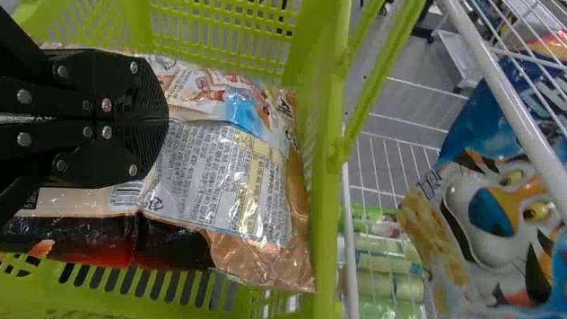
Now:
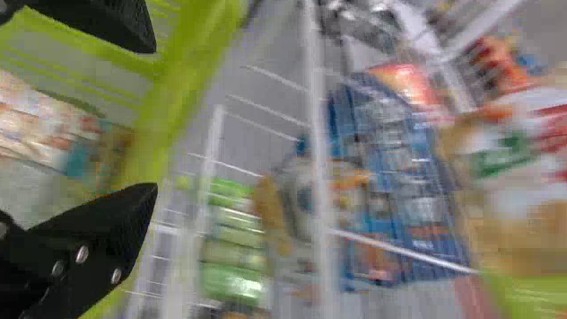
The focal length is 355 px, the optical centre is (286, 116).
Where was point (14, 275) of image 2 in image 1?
on the gripper
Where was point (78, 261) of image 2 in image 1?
on the gripper
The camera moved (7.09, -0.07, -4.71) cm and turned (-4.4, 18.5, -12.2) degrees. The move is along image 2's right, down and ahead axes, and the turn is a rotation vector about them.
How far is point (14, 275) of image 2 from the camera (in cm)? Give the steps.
Match in image 1: it moves with the camera, so can't triangulate
Depth ≈ 10.3 cm
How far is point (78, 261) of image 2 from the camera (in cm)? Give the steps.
Match in image 1: it moves with the camera, so can't triangulate
Depth ≈ 11.9 cm
